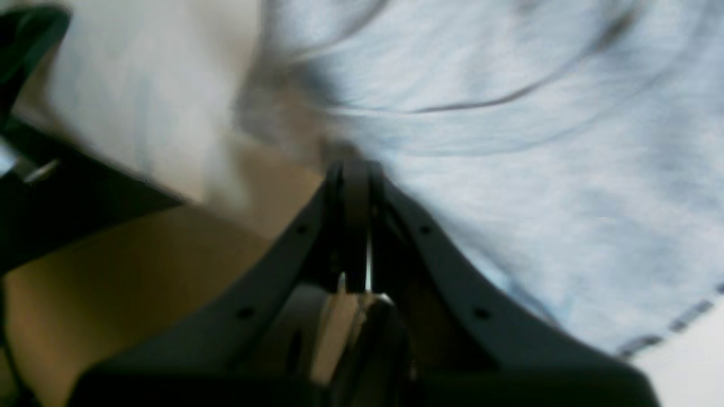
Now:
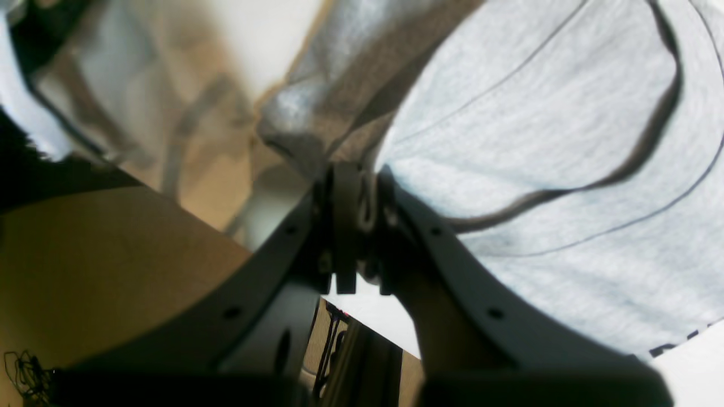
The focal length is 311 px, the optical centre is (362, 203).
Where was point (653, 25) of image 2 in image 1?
out of view
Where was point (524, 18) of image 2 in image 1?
out of view
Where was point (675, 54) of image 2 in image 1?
out of view
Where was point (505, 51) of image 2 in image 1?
out of view
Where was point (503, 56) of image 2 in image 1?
out of view
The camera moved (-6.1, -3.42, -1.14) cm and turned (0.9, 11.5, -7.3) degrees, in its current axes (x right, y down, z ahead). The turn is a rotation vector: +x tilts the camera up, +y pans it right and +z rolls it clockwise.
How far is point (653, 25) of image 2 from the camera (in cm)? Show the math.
In image 1: out of view, so can't triangulate
Depth ≈ 12.6 cm
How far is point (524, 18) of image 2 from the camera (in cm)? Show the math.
In image 1: out of view, so can't triangulate
Depth ≈ 12.3 cm
